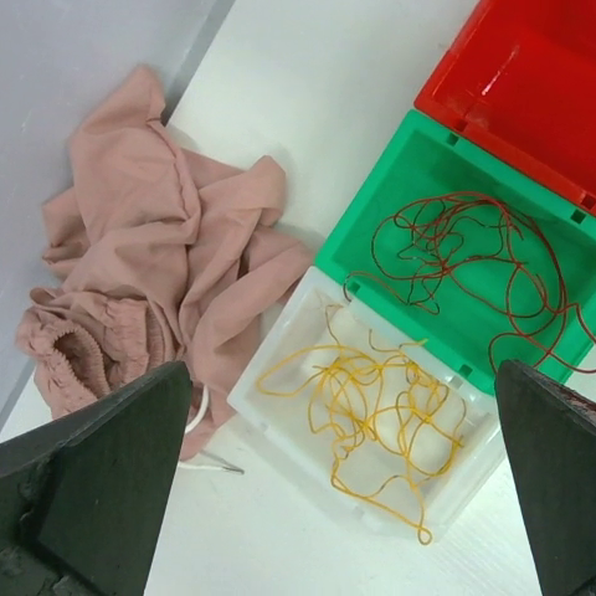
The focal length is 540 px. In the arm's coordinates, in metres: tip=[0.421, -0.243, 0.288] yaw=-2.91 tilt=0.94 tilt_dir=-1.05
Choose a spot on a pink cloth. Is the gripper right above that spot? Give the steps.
Pink cloth: at (174, 263)
Going straight down, the gripper lands at: (477, 325)
Gap right in the picture: about -0.243 m
Gap up in the picture: about 0.052 m
Picture right, in the arm's axes = (cos(yaw), sin(yaw)) = (cos(-2.91), sin(-2.91)) = (-0.973, -0.230)
Picture up, in the arm's axes = (-sin(yaw), cos(yaw)) = (0.230, -0.973)
Move = gap right * picture right + gap up * picture up = -0.243 * (-0.973, -0.230) + 0.052 * (0.230, -0.973) = (0.248, 0.005) m
Goal = tip + move = (0.421, -0.243) + (0.248, 0.005) = (0.669, -0.238) m
Length of the move = sqrt(0.248^2 + 0.005^2) = 0.248 m
Lined up (within 0.02 m)? 0.248 >= 0.02, so no
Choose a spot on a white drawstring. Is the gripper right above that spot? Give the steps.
White drawstring: at (225, 466)
Going straight down, the gripper lands at: (477, 325)
Gap right in the picture: about -0.226 m
Gap up in the picture: about -0.129 m
Picture right, in the arm's axes = (cos(yaw), sin(yaw)) = (cos(-2.91), sin(-2.91)) = (-0.973, -0.230)
Picture up, in the arm's axes = (-sin(yaw), cos(yaw)) = (0.230, -0.973)
Move = gap right * picture right + gap up * picture up = -0.226 * (-0.973, -0.230) + (-0.129) * (0.230, -0.973) = (0.190, 0.177) m
Goal = tip + move = (0.421, -0.243) + (0.190, 0.177) = (0.611, -0.066) m
Length of the move = sqrt(0.190^2 + 0.177^2) = 0.260 m
Lined up (within 0.02 m)? 0.260 >= 0.02, so no
